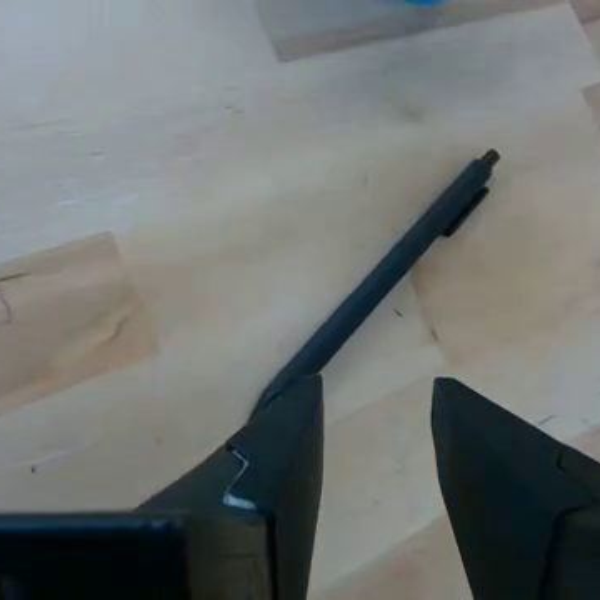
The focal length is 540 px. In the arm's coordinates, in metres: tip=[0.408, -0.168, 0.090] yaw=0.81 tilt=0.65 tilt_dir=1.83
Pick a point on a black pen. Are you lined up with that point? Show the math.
Black pen: pixel (379, 285)
Where the gripper would land if lowered straight down: (274, 404)
Gap right in the picture ≈ 0.037 m
Gap up in the picture ≈ 0.042 m
Picture right, in the arm's axes = (cos(yaw), sin(yaw)) = (cos(0.81), sin(0.81)) = (0.689, 0.724)
Picture up, in the arm's axes = (-sin(yaw), cos(yaw)) = (-0.724, 0.689)
Move = gap right × picture right + gap up × picture up = 0.037 × (0.689, 0.724) + 0.042 × (-0.724, 0.689) = (-0.005, 0.056) m
Goal = tip + move = (0.408, -0.168) + (-0.005, 0.056) = (0.403, -0.112) m
Distance to move = √((-0.005)² + 0.056²) = 0.056 m
Lined up (within 0.02 m)? 0.056 ≥ 0.02, so no
